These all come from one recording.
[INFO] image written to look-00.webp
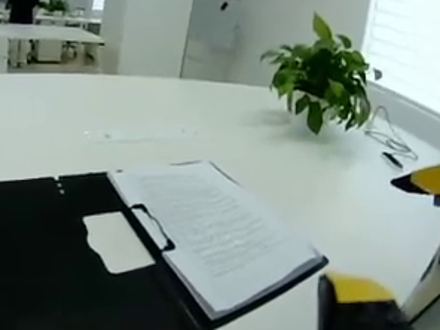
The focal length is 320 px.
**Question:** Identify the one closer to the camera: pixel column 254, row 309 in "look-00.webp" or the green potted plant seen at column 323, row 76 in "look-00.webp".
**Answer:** pixel column 254, row 309 in "look-00.webp"

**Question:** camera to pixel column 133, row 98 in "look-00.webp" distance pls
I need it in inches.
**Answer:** 35.8

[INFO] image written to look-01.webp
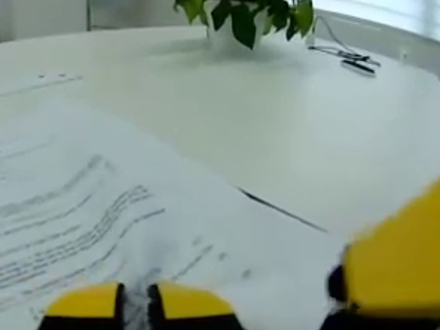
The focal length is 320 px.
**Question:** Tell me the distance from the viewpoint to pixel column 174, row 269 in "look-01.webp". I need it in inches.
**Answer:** 5.2

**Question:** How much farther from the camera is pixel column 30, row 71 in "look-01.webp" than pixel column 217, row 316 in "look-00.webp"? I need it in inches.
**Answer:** 5.2

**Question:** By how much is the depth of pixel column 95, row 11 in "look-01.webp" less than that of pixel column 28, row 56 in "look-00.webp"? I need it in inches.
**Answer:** 36.8

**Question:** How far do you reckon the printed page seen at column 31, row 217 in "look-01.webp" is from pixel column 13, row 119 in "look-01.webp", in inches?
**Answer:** 7.1

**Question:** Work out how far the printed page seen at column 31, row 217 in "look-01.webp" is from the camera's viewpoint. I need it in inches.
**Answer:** 5.6

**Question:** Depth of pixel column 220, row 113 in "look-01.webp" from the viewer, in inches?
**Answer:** 13.4

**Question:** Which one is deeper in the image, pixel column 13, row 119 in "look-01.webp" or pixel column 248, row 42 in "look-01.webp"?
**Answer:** pixel column 248, row 42 in "look-01.webp"

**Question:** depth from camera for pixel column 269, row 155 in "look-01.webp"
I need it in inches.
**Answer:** 10.5

